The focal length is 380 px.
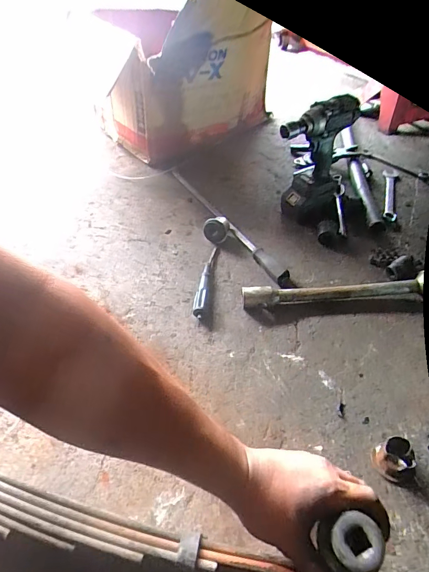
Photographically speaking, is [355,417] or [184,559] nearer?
[184,559]

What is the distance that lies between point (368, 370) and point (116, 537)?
0.444 meters

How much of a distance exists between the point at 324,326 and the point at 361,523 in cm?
37.8

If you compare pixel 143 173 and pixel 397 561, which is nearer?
pixel 397 561

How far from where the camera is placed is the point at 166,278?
2.577 ft

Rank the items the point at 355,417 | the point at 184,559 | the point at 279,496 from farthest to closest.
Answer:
the point at 355,417
the point at 184,559
the point at 279,496

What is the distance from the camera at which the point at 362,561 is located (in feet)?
1.103

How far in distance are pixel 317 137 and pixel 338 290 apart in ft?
1.076

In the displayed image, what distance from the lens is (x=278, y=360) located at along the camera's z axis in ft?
2.110

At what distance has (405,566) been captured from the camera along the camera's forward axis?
1.469 feet

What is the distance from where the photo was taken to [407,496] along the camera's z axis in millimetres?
497

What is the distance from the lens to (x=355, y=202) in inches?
35.93

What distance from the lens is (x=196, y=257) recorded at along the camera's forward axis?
826 mm

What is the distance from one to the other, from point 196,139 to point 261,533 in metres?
1.041

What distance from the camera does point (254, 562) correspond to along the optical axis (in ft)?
1.302

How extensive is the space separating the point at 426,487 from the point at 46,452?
1.730 feet

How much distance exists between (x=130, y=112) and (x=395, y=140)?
2.560 ft

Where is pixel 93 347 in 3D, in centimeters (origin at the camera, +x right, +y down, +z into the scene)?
(-8.1, 4.1, 25.6)

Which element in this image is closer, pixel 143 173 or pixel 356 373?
pixel 356 373

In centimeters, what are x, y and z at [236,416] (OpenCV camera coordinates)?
(3.4, 19.7, 57.3)

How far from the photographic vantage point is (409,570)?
44.5 centimetres

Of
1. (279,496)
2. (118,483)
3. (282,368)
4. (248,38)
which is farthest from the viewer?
(248,38)

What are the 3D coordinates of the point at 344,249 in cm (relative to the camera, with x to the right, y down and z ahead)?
(28.2, -7.9, 82.1)
